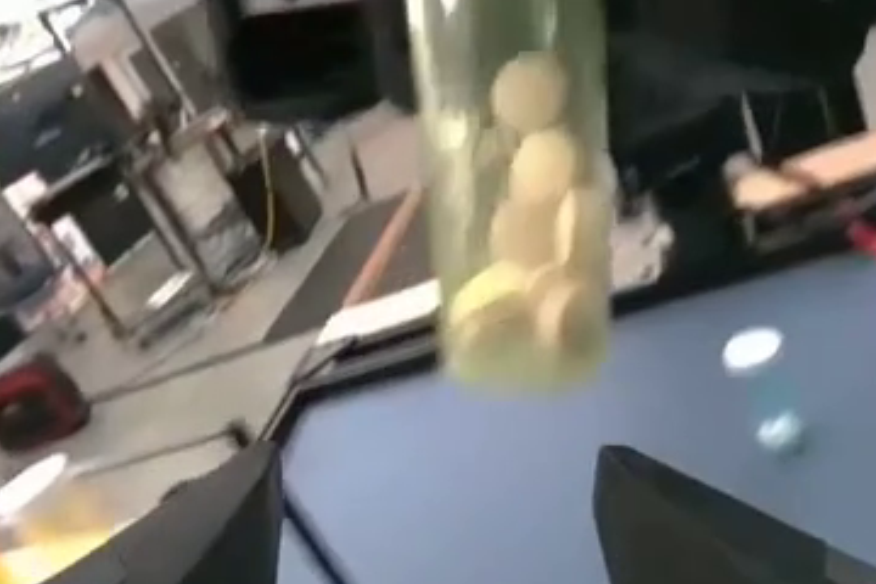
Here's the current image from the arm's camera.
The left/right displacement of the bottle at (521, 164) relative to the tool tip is 1 cm right.
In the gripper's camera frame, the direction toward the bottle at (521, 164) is up.
